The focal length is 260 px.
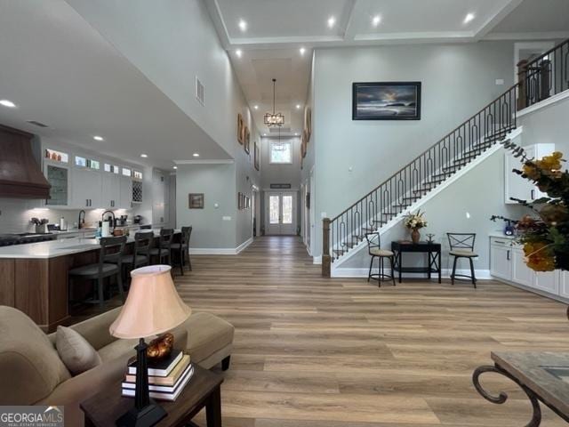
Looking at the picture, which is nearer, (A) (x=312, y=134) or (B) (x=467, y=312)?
(B) (x=467, y=312)

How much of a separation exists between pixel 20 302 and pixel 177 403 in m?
3.25

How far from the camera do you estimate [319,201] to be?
6793mm

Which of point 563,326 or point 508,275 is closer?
point 563,326

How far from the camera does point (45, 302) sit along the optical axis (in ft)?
10.1

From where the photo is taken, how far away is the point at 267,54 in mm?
7145

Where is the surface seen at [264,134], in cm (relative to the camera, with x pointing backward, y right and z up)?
(-1403, -107, 421)

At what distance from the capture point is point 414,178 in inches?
265

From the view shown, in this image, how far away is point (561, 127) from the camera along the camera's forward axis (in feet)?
15.1

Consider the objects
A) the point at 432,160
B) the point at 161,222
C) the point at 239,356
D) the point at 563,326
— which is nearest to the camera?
the point at 239,356

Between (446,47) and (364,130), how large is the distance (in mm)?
2900

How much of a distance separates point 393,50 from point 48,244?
8295 millimetres

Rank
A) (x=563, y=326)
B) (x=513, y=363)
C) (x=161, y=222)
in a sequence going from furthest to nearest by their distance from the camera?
(x=161, y=222), (x=563, y=326), (x=513, y=363)

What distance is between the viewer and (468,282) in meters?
5.20

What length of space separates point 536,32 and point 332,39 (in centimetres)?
494

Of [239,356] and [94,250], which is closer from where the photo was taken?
[239,356]

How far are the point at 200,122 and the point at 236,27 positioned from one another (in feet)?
9.82

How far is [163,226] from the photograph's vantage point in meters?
10.4

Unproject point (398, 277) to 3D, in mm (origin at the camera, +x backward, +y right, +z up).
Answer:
(-5422, 2360, -1313)

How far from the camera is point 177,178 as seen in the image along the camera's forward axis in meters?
8.20

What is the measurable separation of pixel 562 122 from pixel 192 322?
6611 mm

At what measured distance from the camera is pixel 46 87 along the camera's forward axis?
3.17 meters

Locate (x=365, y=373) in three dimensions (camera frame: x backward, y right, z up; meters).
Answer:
(-2.29, 0.71, -1.39)
